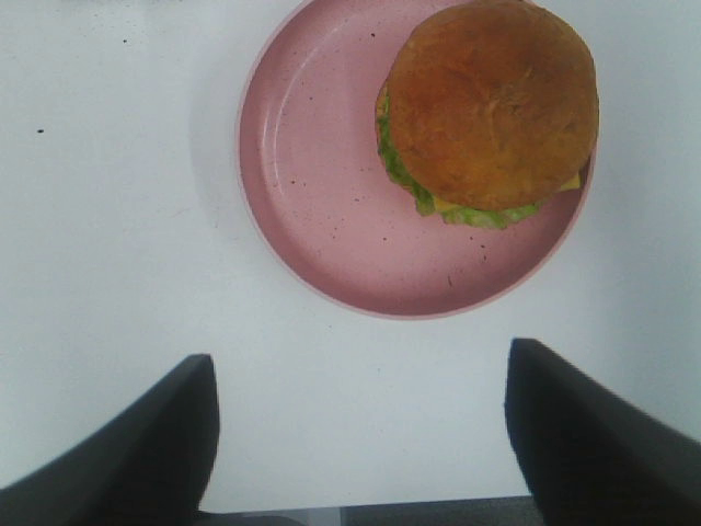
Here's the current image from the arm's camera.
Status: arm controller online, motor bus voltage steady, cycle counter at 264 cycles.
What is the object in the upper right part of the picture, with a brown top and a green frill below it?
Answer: A burger
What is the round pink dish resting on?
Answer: It is resting on a white tabletop.
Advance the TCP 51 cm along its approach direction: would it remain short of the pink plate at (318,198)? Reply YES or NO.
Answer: NO
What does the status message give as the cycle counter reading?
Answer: The cycle counter is at 264 cycles.
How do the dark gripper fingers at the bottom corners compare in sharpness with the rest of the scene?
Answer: The gripper fingers look blurrier than the rest of the scene.
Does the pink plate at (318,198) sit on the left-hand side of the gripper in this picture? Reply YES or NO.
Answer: YES
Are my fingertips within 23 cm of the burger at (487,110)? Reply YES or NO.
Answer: YES
